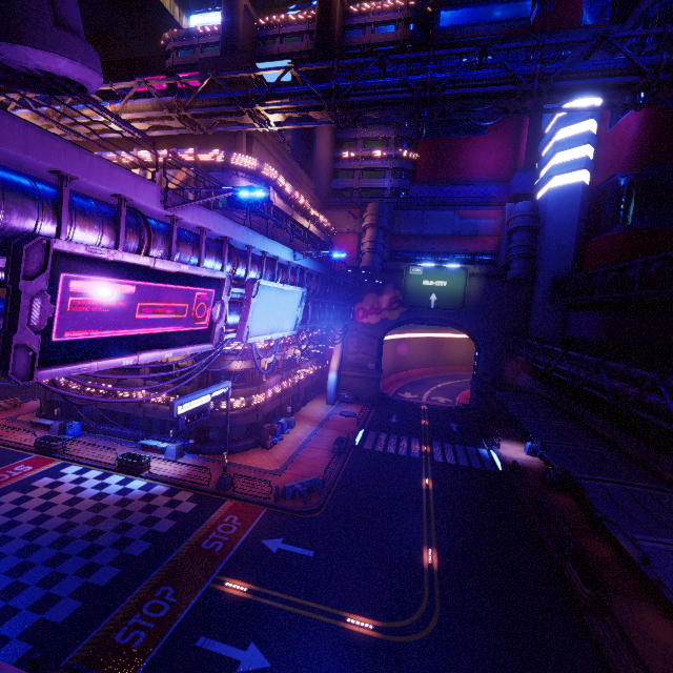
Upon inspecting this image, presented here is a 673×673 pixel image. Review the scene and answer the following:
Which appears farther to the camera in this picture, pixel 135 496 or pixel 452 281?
pixel 452 281

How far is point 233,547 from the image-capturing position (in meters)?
17.4

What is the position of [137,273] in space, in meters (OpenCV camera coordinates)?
(-5.42, -1.70, 9.15)

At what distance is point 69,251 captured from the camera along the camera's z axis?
23.7 ft

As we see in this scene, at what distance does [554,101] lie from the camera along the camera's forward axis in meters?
17.1

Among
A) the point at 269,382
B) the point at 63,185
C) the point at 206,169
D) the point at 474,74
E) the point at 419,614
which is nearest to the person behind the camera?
the point at 63,185

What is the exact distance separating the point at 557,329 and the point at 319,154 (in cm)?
3779

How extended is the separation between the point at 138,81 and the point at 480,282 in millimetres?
37181

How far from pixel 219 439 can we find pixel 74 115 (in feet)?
82.8

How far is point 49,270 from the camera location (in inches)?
277

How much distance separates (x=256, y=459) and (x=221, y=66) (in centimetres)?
3051

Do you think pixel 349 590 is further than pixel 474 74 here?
No

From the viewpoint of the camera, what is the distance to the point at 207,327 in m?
12.9

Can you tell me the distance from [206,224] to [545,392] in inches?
1260

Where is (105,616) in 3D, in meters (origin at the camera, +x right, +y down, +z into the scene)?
(-9.09, 11.03, 13.25)

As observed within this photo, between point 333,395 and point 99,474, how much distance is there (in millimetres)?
25190

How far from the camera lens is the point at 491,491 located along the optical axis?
24891 mm

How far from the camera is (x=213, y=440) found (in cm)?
2741

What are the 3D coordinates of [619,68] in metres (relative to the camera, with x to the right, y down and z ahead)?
(12.87, -12.15, 15.28)

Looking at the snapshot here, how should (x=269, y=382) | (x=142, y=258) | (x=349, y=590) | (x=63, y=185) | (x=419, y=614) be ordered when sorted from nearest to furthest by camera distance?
(x=63, y=185) → (x=142, y=258) → (x=419, y=614) → (x=349, y=590) → (x=269, y=382)

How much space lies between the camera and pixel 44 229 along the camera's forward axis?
7.44 m

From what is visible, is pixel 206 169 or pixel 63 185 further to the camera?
pixel 206 169

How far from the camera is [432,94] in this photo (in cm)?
1720
